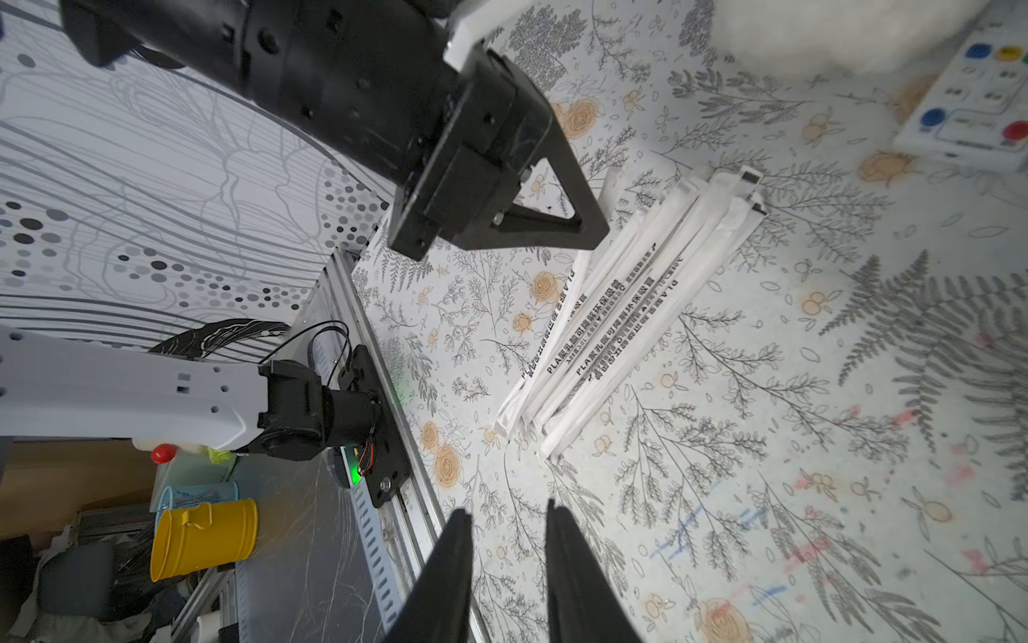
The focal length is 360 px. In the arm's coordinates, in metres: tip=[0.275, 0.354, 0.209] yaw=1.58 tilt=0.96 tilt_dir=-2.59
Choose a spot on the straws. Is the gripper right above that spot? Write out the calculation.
Straws: at (627, 312)
Spot straight below the gripper: (681, 481)
Gap right in the picture ≈ -0.021 m
Gap up in the picture ≈ 0.111 m
Picture right, in the arm's axes = (cos(yaw), sin(yaw)) = (cos(1.58), sin(1.58)) = (-0.009, 1.000)
Picture up, in the arm's axes = (-sin(yaw), cos(yaw)) = (-1.000, -0.009)
Move = gap right · picture right + gap up · picture up = -0.021 · (-0.009, 1.000) + 0.111 · (-1.000, -0.009) = (-0.111, -0.022) m
Goal = tip + move = (0.275, 0.354) + (-0.111, -0.022) = (0.164, 0.332) m
Distance to move = √((-0.111)² + (-0.022)²) = 0.113 m
Lined up (within 0.02 m)? 0.113 ≥ 0.02, so no
